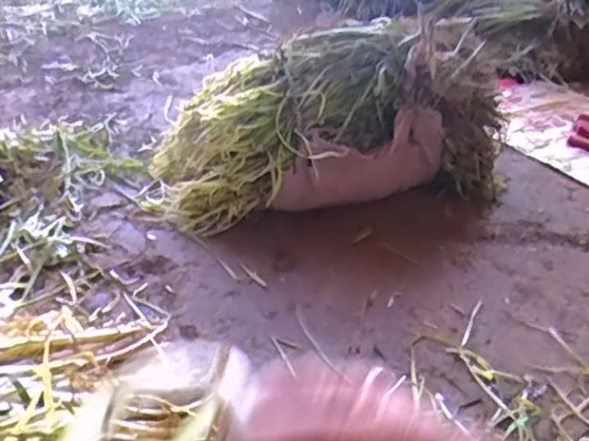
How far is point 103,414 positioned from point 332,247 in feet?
2.640

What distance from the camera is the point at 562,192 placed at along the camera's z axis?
5.439ft

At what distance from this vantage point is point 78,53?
2.340 m

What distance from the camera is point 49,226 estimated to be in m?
1.294

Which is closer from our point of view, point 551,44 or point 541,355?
point 541,355

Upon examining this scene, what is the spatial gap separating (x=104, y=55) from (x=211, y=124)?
1.183m

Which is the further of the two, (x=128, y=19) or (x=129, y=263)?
(x=128, y=19)

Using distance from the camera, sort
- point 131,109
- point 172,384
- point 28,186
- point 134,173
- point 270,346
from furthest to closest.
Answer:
point 131,109
point 134,173
point 28,186
point 270,346
point 172,384

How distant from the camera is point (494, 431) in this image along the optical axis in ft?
3.112

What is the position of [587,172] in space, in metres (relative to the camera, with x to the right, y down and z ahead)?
(0.793, -0.130, 1.745)

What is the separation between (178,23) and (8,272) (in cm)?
180.0

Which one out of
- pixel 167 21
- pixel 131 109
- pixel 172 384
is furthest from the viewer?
pixel 167 21

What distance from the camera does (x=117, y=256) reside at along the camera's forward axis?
1.277m

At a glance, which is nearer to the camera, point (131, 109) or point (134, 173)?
point (134, 173)

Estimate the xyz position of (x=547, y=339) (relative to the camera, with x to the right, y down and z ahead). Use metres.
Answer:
(0.443, 0.209, 1.134)

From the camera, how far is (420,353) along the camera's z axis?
109.7 centimetres

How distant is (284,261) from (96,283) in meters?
0.358

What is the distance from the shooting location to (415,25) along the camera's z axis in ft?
4.892

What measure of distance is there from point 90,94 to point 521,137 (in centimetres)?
131.8

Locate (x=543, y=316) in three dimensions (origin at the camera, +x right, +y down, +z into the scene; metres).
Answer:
(0.470, 0.180, 1.220)

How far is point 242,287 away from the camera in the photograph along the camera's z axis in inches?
47.81

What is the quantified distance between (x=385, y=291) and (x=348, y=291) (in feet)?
0.258

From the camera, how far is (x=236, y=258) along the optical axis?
1.306 metres
